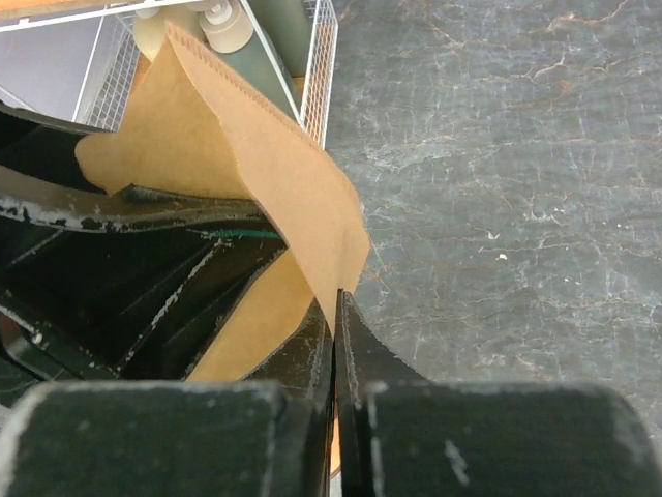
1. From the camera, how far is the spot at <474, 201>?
483 millimeters.
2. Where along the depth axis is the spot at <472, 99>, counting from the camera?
518 millimeters.
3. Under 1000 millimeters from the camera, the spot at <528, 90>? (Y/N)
Y.
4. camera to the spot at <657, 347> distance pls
403 millimeters.
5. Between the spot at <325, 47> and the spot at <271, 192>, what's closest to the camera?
The spot at <271, 192>.
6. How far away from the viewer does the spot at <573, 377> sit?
413 millimeters.
